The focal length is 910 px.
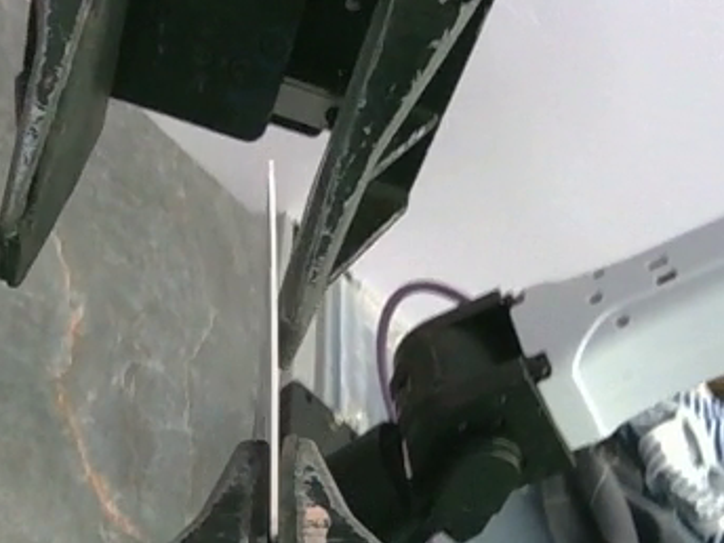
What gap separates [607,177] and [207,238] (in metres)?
0.32

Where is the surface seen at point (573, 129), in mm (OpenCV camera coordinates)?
(154, -103, 697)

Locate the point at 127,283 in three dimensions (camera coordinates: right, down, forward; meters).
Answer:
(-0.125, 0.006, 0.476)

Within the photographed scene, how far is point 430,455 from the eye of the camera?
0.40 metres

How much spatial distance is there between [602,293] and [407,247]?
0.35 meters

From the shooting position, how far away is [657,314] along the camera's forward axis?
386 millimetres

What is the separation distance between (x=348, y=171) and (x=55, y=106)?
5.4 centimetres

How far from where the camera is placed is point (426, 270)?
754 millimetres

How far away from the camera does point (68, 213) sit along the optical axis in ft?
1.54

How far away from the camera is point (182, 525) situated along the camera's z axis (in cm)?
39.1

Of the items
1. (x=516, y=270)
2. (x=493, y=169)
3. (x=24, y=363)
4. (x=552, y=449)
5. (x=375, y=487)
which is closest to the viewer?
(x=24, y=363)

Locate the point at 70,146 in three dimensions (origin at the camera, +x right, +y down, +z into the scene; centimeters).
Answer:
(-5.7, -2.4, 17.5)

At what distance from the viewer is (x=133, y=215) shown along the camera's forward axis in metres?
0.53

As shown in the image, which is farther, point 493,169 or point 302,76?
point 493,169

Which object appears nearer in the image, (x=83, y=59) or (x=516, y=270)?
(x=83, y=59)

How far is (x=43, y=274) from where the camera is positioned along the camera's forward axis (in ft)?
1.38

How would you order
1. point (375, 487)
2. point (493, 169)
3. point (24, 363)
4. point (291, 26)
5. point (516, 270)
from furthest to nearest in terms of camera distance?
1. point (516, 270)
2. point (493, 169)
3. point (375, 487)
4. point (24, 363)
5. point (291, 26)

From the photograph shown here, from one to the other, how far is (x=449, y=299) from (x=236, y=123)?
53.2 centimetres

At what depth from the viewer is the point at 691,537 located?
2.514 feet

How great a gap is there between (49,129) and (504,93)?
55.2 cm

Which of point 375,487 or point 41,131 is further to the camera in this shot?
point 375,487

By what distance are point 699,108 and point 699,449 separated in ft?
1.06

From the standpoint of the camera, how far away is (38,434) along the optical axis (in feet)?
1.16
